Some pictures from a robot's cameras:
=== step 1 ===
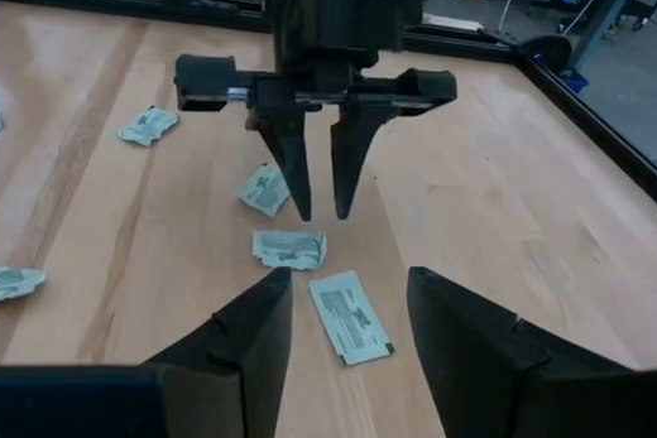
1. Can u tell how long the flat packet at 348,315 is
6.0 centimetres
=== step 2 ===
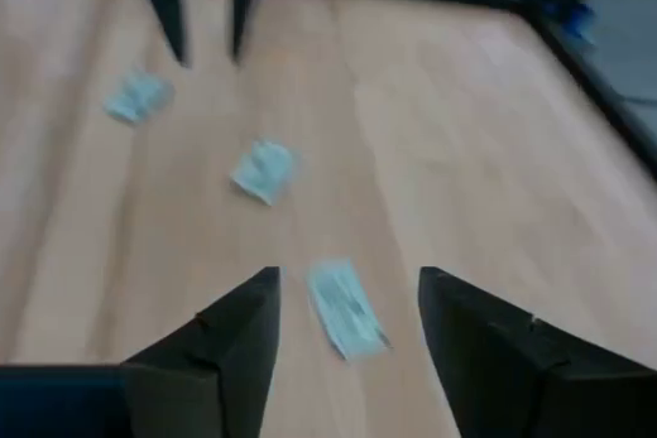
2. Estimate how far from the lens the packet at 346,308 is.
26.1 centimetres
